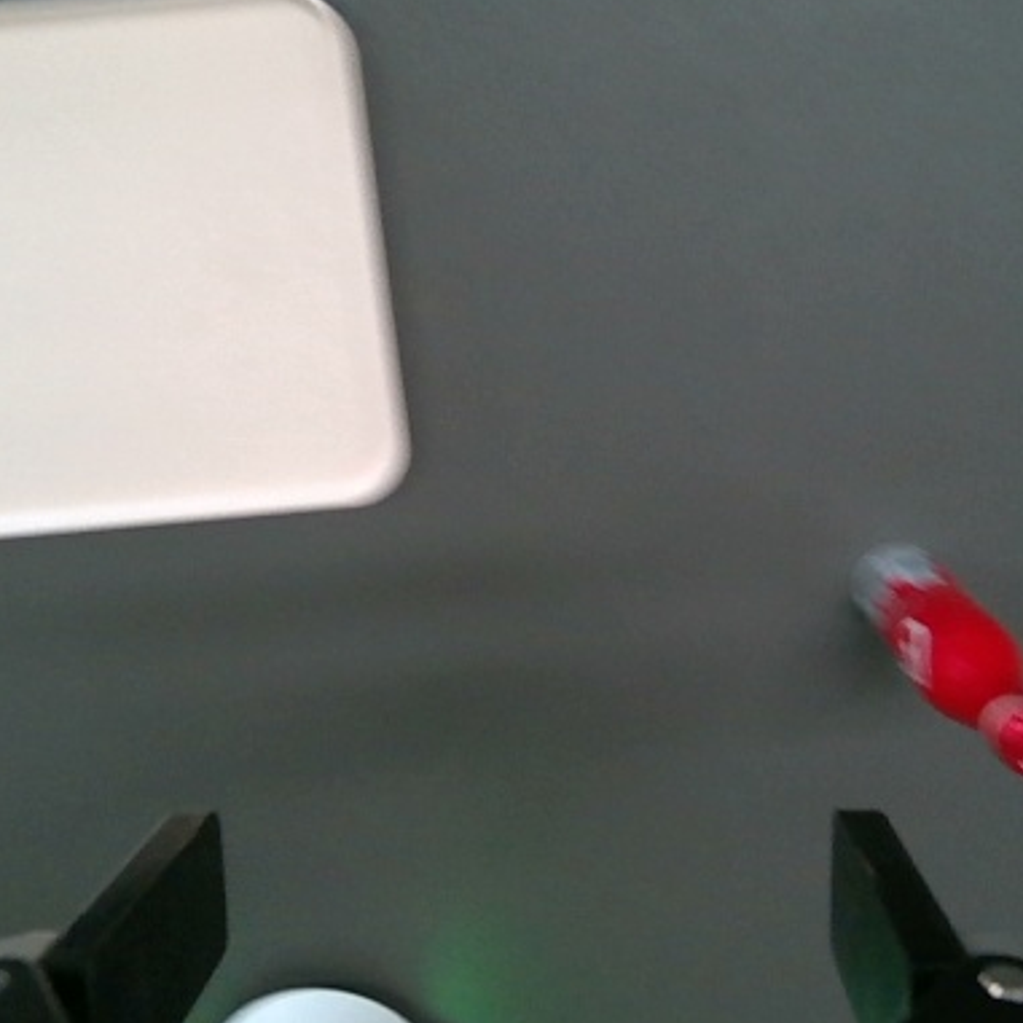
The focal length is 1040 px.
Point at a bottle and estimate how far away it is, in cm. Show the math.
Location: (941, 635)
Opposite edges: (927, 699), (999, 627)
Span in the image = sqrt((999 - 927)^2 + (699 - 627)^2) = 102 px
True span: about 4.9 cm
Depth = focal length * true span / span in the image = 1040 * 4.9 / 102 = 50.0 cm
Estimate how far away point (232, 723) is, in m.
0.605
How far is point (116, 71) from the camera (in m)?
0.512
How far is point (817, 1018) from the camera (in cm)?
68.0
